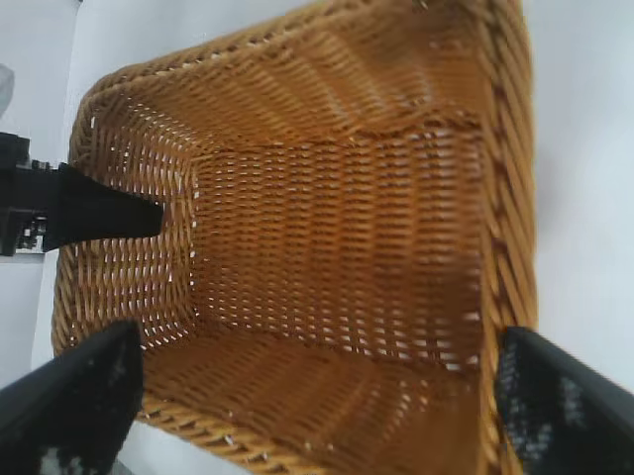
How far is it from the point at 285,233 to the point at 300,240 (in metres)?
0.016

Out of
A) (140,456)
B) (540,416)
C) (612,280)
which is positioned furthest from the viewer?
(140,456)

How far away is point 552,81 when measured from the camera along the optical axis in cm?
28.7

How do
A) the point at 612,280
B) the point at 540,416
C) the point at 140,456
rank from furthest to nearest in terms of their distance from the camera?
1. the point at 140,456
2. the point at 612,280
3. the point at 540,416

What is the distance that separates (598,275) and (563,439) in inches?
7.76

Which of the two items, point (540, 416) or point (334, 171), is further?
point (334, 171)

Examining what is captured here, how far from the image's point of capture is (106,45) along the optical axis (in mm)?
605

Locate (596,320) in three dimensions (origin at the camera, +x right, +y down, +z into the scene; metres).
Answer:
(0.138, 0.046, 0.265)

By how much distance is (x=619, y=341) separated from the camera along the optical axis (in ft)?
0.854

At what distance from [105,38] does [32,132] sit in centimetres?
15.2

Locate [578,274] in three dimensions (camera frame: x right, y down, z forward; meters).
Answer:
(0.132, 0.023, 0.272)

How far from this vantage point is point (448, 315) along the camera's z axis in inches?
11.89

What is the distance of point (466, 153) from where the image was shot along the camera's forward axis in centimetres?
30.0

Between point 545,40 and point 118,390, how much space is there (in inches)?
11.20

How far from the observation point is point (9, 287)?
0.640 metres

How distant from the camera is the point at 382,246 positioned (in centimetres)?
33.2

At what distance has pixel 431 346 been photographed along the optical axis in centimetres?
30.6

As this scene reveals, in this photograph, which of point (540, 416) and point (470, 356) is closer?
point (540, 416)

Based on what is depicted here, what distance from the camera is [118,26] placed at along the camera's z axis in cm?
59.0

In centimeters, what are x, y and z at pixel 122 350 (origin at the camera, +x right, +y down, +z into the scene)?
(-4.3, 2.5, 10.8)

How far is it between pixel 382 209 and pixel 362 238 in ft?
0.082

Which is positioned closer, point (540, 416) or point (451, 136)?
point (540, 416)
